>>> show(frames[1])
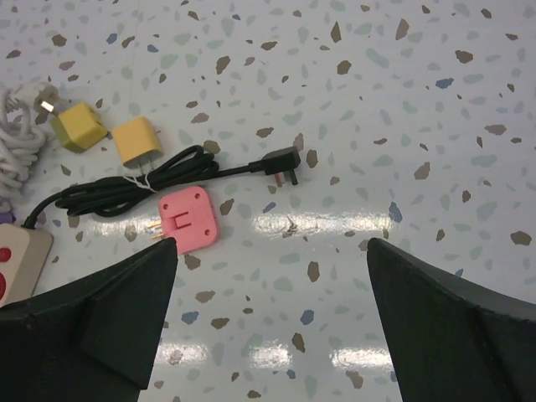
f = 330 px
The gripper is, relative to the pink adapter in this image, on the right.
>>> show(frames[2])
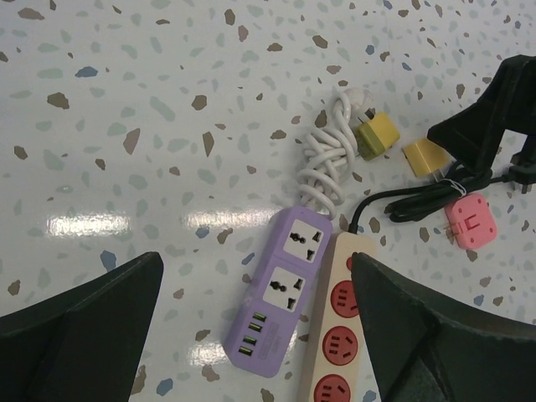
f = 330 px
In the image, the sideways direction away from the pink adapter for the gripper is left.
